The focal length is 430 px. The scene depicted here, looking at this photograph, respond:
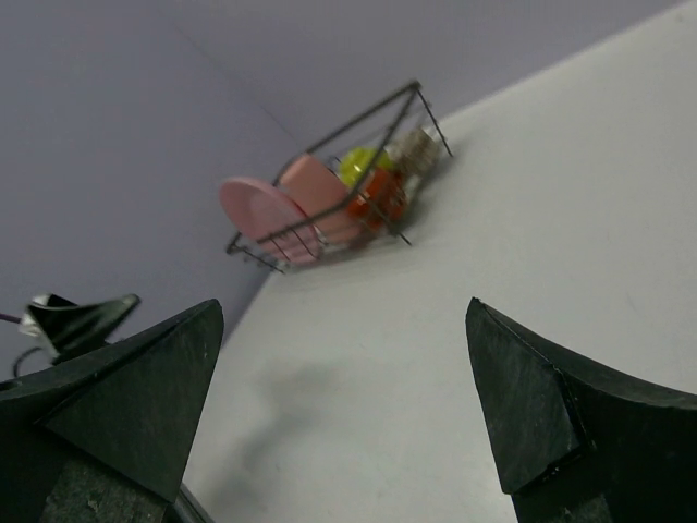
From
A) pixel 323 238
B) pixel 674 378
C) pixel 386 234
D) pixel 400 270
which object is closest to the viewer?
pixel 674 378

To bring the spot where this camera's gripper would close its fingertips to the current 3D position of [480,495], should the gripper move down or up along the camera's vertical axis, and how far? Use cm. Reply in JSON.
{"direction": "down", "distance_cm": 14.2}

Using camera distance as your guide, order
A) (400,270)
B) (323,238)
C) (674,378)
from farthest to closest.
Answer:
(323,238), (400,270), (674,378)

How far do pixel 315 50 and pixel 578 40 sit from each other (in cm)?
43.2

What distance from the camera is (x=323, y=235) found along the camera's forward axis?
65.9cm

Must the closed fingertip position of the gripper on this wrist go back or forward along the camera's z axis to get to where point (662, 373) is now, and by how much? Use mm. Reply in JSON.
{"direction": "forward", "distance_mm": 106}

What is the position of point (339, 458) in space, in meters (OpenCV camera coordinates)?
(-0.017, 0.190, 0.407)

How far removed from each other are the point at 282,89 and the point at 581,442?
92.2 cm

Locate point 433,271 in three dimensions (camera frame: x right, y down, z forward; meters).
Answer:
(0.088, 0.015, 0.491)

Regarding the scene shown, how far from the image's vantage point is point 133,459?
0.092m

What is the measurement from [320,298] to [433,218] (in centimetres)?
21.6

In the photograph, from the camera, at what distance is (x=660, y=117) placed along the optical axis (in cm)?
39.0

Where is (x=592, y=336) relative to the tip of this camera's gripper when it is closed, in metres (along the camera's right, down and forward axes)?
(0.173, 0.036, 0.153)

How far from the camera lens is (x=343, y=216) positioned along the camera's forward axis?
630mm

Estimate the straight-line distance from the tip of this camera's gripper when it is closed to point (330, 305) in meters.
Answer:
0.476

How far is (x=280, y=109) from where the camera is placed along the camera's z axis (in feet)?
3.091

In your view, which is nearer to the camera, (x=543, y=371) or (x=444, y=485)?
(x=543, y=371)

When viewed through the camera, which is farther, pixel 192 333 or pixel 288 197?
pixel 288 197

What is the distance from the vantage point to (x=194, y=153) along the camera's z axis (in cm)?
87.9

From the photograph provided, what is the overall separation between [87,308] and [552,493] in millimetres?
448

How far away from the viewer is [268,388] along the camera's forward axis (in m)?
0.596

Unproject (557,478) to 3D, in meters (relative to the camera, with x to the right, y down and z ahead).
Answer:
(0.039, 0.042, 0.082)

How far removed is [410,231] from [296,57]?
44.1cm

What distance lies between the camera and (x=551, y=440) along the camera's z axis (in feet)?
0.274

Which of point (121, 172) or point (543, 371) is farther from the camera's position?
point (121, 172)

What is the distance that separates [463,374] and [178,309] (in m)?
0.636

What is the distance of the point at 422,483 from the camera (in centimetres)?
32.6
